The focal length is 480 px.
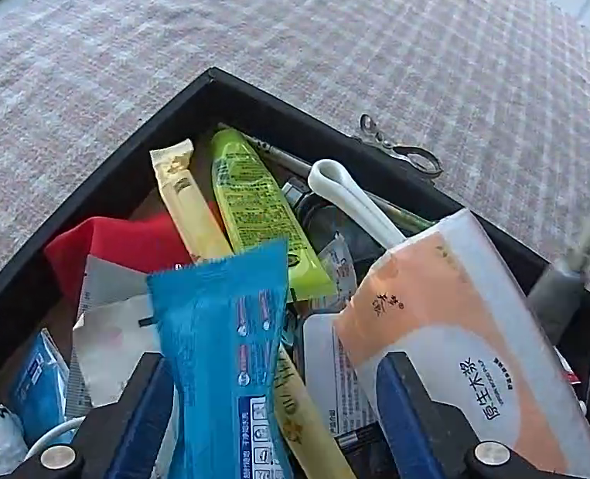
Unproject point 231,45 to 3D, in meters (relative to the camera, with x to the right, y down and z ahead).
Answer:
(-0.058, -0.180, 0.412)

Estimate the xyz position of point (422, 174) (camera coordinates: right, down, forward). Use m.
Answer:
(0.098, -0.050, 0.352)

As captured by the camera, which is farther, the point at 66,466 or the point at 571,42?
the point at 571,42

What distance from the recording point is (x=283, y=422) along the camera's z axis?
0.635 feet

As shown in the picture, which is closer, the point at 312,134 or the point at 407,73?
the point at 312,134

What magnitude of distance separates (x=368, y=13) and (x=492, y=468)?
21.19 inches

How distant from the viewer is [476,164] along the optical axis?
16.20 inches

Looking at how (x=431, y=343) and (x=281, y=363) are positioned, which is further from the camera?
(x=281, y=363)

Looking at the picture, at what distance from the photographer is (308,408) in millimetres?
196

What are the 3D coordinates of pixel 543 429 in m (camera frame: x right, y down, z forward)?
(0.079, 0.060, 0.127)

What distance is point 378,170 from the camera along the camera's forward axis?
12.16 inches

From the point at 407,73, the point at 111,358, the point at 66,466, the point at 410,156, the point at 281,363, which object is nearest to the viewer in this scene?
the point at 66,466

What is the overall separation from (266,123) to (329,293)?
14.4cm

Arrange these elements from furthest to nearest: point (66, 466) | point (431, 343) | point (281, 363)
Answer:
point (281, 363), point (431, 343), point (66, 466)

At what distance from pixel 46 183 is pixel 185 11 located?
9.44 inches

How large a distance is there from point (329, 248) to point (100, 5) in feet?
1.15

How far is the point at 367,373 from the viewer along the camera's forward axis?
0.567 ft

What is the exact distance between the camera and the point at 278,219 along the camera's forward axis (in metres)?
0.27

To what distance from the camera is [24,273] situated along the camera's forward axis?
0.704 ft

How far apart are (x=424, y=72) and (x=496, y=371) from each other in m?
0.41

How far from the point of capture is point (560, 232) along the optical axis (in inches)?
15.67

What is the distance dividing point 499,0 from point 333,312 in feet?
2.29

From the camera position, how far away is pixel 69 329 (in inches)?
9.60
